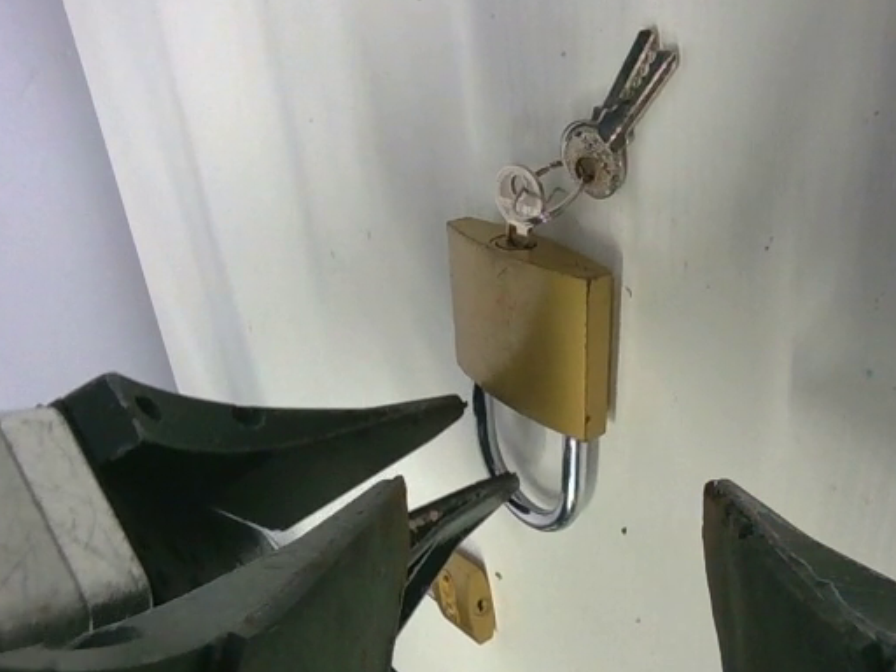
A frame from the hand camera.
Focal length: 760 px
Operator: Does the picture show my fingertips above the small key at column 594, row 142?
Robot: no
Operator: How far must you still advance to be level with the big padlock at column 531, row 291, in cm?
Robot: 7.7
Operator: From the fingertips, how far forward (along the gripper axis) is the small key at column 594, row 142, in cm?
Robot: 9.0
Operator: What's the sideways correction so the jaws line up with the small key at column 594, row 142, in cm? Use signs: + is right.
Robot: +1.0
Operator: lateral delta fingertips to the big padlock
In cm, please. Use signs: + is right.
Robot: -0.7
